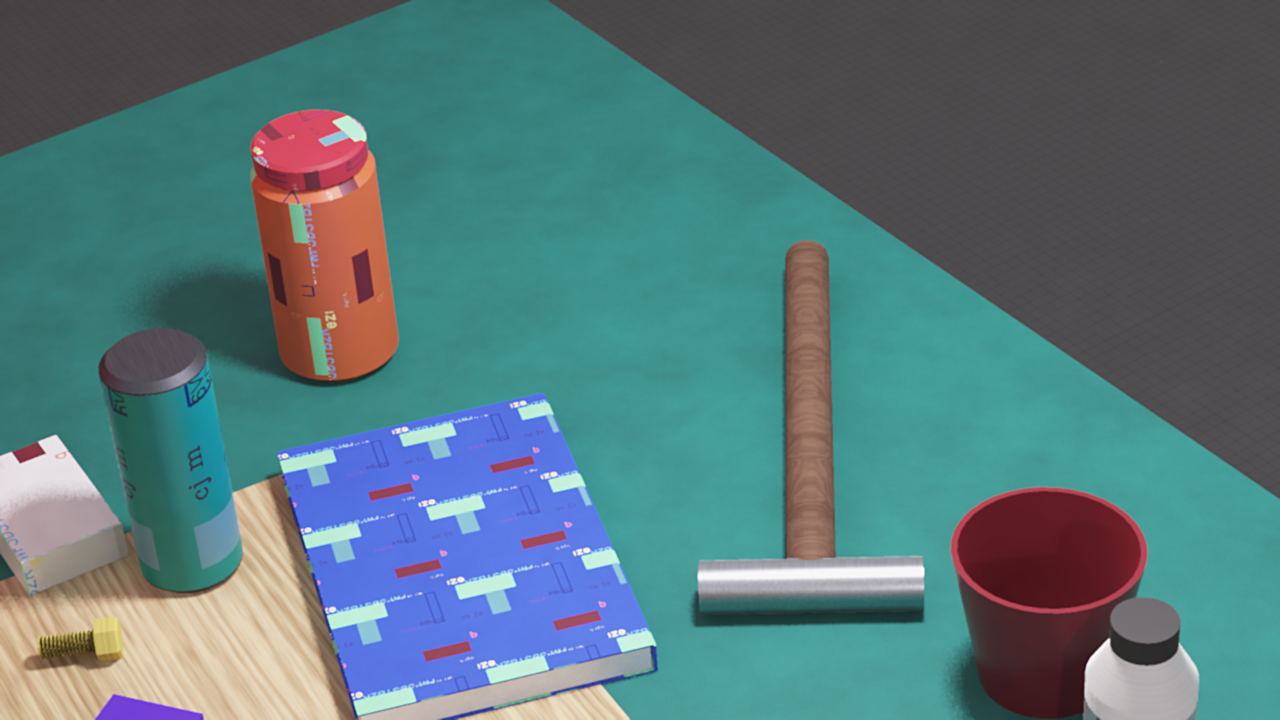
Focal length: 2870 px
Query: Distance of the point at [61, 8] relative to the hammer seen at [810, 487]? A rough figure will do.
Result: About 2.5 metres apart.
Query: The jar seen at [323, 245] is less than 3.3 metres from camera, true? Answer yes or no.
Result: Yes.
Query: How far away from the viewer does the bolt seen at [86, 641] sit? A rough figure will do.
Result: 1.4 metres or so.
Query: Which of the box seen at [53, 518] and the point at [61, 8] is at the greater distance from the camera?
Result: The point at [61, 8] is the farther one.
Query: Give an estimate of the distance between the point at [446, 585] and the bolt seen at [86, 641]. A rough figure will do.
Result: Just about 0.2 metres.
Query: is the camera less than 1 metre away from the point at [928, 235]
Answer yes or no.
Result: No.
Query: From the camera, how far is the point at [669, 649]? A rough figure will do.
Result: I'd estimate 1.4 metres.
Query: How far away does the point at [224, 168] sit from the point where this was shot? A rough figure will do.
Result: That's 1.8 metres.
